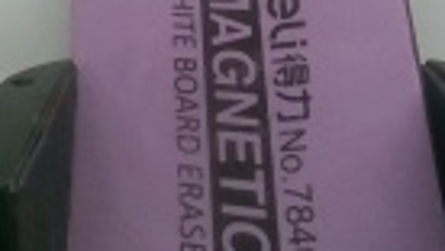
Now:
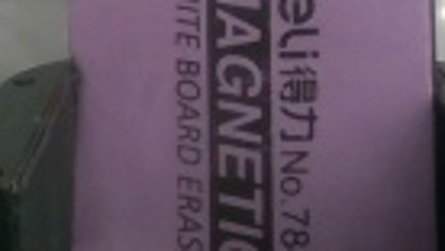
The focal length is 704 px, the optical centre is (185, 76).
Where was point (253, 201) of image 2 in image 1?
moved
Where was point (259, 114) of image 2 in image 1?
moved
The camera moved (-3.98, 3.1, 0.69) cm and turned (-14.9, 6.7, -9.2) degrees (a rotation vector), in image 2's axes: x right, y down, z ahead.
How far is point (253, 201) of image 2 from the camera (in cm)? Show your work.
In image 1: it moved, so can't triangulate
Estimated depth ≈ 8.7 cm
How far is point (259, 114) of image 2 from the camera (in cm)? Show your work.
In image 1: it moved, so can't triangulate
Estimated depth ≈ 8.6 cm
